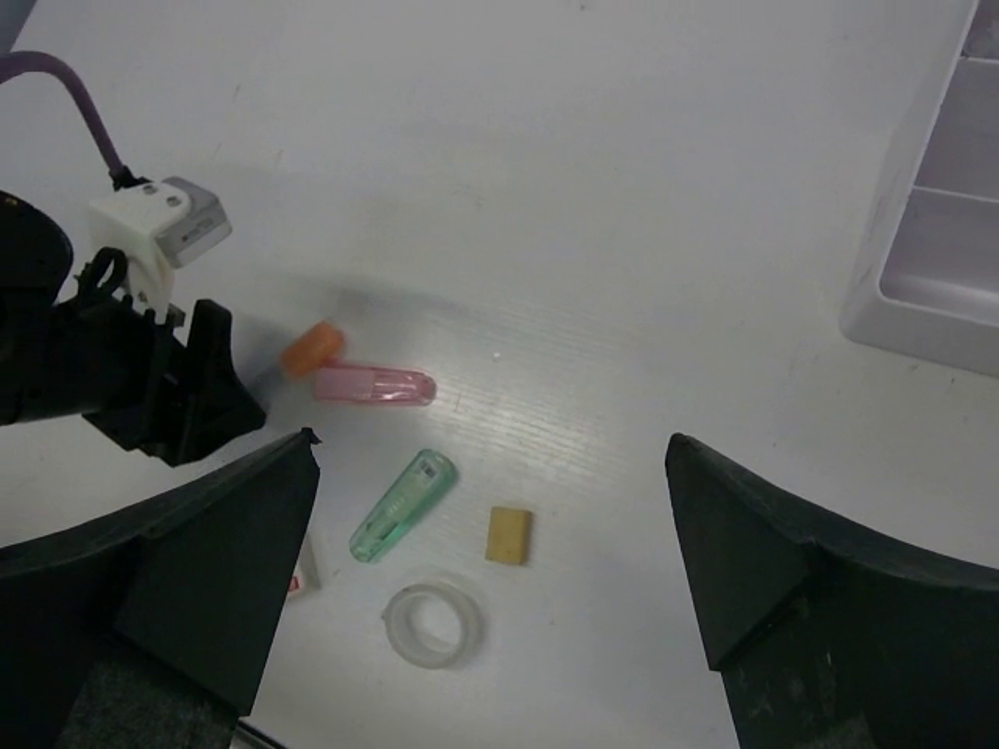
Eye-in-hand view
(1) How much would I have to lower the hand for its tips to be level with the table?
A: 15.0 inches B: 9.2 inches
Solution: B
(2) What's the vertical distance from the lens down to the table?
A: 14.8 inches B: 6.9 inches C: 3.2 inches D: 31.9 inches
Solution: A
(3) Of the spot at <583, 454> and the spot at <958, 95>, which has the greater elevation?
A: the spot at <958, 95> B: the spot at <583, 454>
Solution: A
